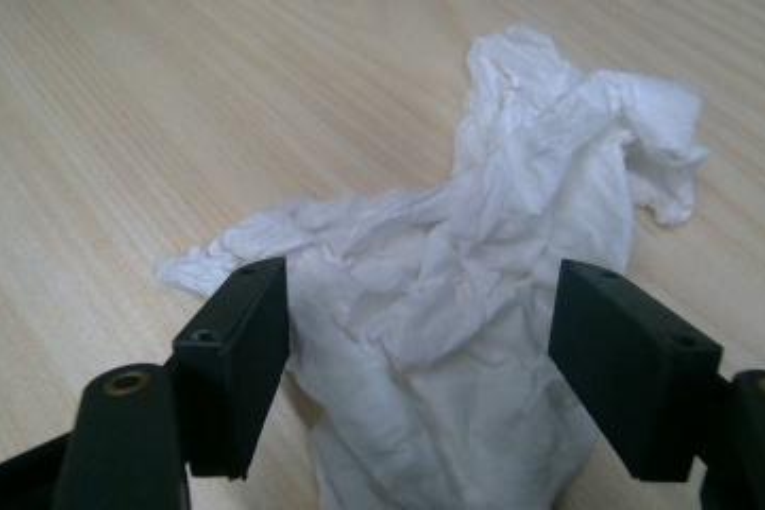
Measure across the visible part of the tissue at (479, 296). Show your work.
Physical span ~ 10.6 cm
Edge pixels: (321, 410), (696, 141)
Span in the image = sqrt((696 - 321)**2 + (410 - 141)**2) = 462 px
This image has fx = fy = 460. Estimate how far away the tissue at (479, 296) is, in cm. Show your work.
Depth = focal length * physical span / span in the image = 460 * 10.6 / 462 = 10.6 cm
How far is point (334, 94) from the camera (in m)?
0.134
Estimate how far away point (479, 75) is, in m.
0.130
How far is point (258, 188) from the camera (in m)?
0.125
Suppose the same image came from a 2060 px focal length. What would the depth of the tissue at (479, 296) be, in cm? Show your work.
Depth = focal length * physical span / span in the image = 2060 * 10.6 / 462 = 47.3 cm
